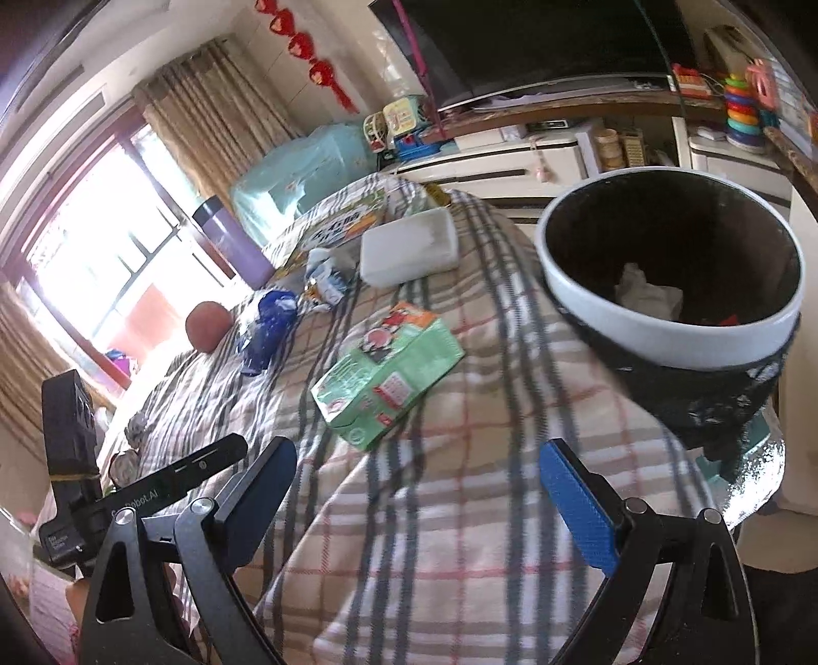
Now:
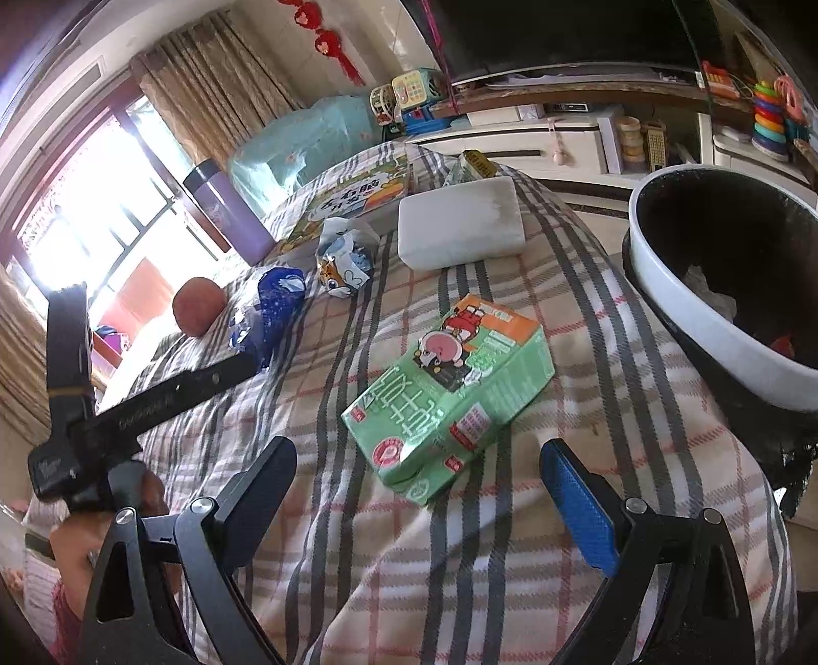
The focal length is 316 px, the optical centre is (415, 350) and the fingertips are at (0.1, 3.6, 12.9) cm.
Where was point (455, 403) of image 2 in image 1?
[377, 371]
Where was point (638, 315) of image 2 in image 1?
[532, 304]
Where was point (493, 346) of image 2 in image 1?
[408, 333]
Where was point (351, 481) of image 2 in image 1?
[320, 443]
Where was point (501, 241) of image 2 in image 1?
[436, 260]
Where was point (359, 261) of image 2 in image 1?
[336, 283]
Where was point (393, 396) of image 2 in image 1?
[344, 373]
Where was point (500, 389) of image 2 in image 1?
[413, 363]
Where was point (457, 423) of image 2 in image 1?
[381, 385]
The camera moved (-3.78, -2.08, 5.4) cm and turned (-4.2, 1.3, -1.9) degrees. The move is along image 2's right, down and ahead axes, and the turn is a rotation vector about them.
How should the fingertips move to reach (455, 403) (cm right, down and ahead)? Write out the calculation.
Match in image 1: (377, 371)
Lens distortion: small
Without the rotation = (377, 371) rotated by (4.2, -1.3, 1.9) degrees = (369, 346)
Parallax in x = 369 - 455 = -86 px
Pixels from centre = 369 - 415 = -46 px
Depth = (focal length × move right - pixels from centre × move ahead) / parallax = (316 × (-3.78) - (-46) × 5.4) / (-86) = (-1194.48 - (-248.4)) / (-86) = -946.08 / (-86) = 11.0 cm
Right of the camera = (x - centre x) × depth / focal length = (455 - 415) × 11.0 / 316 = 1.4 cm
Down from the camera = (y - centre y) × depth / focal length = (403 - 350) × 11.0 / 316 = 1.8 cm
Offset = (right, down, depth) - fingertips = (1.4, 1.8, 11.0) - (0.1, 3.6, 12.9) = (1.3, -1.8, -1.9) cm
Between the fingers? no
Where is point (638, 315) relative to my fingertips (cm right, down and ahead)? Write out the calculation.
Match in image 1: (532, 304)
Lens distortion: too large to triangulate
Estimated depth ≈ 11.9 cm
Right of the camera ≈ 10.3 cm
Down from the camera ≈ -1.6 cm
Offset = (right, down, depth) - fingertips = (10.3, -1.6, 11.9) - (0.1, 3.6, 12.9) = (10.2, -5.2, -1.0) cm
Between the fingers? no
